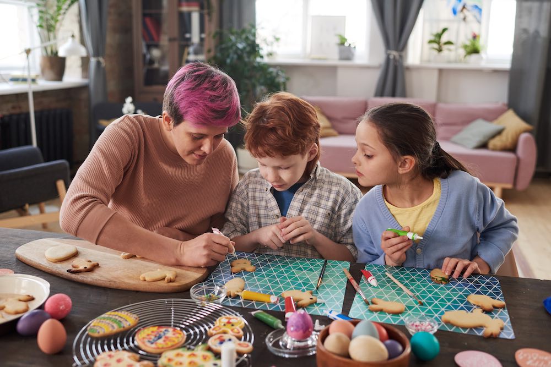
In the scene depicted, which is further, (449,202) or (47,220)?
(47,220)

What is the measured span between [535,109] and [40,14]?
517 cm

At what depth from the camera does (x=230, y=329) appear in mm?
1120

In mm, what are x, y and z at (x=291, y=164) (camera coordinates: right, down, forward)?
(50, -58, 1694)

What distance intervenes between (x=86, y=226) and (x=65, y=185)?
227 cm

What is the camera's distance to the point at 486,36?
627 cm

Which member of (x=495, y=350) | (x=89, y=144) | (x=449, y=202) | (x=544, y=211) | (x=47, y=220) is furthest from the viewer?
(x=89, y=144)

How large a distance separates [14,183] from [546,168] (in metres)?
5.33

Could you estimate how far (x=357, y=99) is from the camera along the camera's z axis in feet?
19.7

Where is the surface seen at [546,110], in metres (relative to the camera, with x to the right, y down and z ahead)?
(2.94, -0.79, 5.91)

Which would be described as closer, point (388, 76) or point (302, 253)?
point (302, 253)

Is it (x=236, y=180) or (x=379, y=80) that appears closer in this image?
(x=236, y=180)

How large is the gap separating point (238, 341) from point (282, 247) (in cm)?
79

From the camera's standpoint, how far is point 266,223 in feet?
6.13

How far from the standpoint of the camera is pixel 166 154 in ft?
5.82

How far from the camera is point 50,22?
5.52m

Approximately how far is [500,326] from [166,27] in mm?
5735

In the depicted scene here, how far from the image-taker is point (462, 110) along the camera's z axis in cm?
571

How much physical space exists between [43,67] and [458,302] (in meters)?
5.17

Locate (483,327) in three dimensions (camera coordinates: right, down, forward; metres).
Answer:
(0.44, 0.31, 1.16)

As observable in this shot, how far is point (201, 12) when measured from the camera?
20.4ft

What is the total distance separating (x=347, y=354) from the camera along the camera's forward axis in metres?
0.92

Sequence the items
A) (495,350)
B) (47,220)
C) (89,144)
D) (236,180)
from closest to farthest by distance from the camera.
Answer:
(495,350) → (236,180) → (47,220) → (89,144)
